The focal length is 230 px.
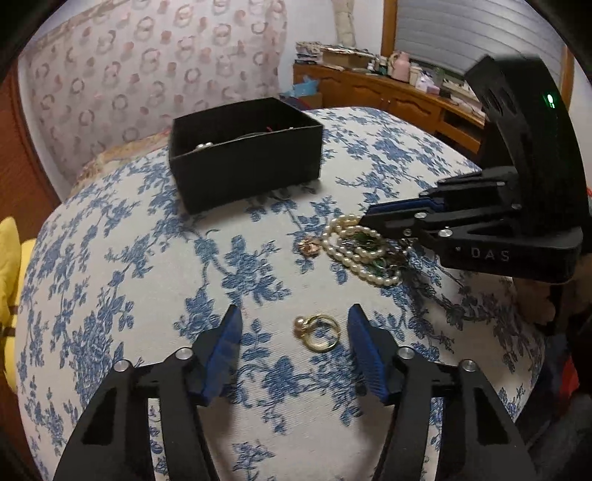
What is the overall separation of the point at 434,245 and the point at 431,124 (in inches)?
53.28

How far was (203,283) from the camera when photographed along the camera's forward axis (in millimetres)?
140

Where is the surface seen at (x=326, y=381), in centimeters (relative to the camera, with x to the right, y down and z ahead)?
(1.6, 6.8, 10.4)

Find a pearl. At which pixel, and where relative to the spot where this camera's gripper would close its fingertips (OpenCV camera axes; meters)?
[318,331], offset (0.013, 0.010, -0.008)

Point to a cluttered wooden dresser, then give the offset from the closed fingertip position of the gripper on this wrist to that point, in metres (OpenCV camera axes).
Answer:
(399,92), offset (0.643, -1.025, 0.916)

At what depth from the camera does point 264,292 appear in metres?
0.138

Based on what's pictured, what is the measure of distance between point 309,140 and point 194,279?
0.140 meters

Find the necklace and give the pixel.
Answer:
(355, 251)

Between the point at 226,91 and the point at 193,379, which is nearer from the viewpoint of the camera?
the point at 193,379

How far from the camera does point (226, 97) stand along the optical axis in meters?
1.620

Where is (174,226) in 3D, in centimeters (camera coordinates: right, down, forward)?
(-10.3, -2.1, 17.3)

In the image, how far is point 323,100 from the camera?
1.625m

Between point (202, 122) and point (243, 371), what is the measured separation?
0.260 meters

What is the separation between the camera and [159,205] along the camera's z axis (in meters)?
0.192

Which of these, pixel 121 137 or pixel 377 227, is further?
pixel 121 137

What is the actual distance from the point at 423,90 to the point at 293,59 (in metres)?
1.350

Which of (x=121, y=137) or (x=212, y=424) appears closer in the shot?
(x=212, y=424)

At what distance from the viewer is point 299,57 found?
5.251 ft

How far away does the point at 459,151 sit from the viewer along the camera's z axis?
3.113ft

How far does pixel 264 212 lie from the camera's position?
0.182 meters
